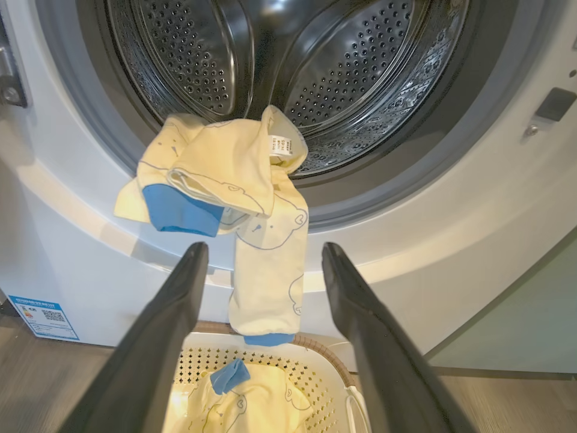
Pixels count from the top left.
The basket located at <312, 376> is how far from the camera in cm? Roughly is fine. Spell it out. Forty-two centimetres.
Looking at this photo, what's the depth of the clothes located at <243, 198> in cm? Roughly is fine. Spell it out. Twenty-four centimetres.
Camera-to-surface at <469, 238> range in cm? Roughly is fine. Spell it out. Twenty-nine centimetres.
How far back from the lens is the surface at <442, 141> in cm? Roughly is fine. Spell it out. Twenty-four centimetres.
